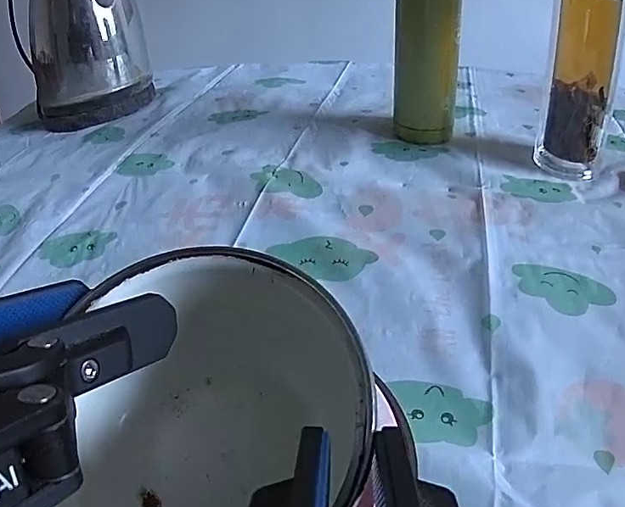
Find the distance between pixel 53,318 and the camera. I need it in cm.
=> It's about 15.0 cm away.
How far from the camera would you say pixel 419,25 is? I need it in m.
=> Approximately 0.422 m.
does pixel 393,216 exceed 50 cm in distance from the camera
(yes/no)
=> no
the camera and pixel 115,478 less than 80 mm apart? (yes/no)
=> no
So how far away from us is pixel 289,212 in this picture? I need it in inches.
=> About 15.2 in from the camera.
